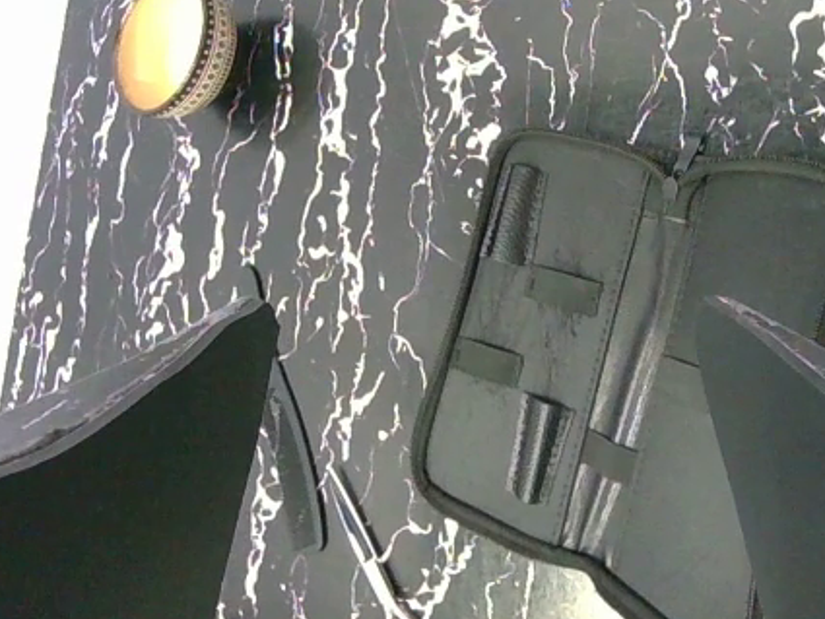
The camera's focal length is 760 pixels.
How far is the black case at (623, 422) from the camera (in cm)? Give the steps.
Actual span ≈ 22.1 cm
Edge pixels: (584, 571), (698, 148)
Span in the image = √((698 - 584)² + (571 - 148)²) = 438 px
Depth = focal length · actual span / span in the image = 760 · 22.1 / 438 = 38.3 cm
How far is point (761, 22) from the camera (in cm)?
38.0
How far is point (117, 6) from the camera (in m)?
0.708
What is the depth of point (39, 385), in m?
0.692
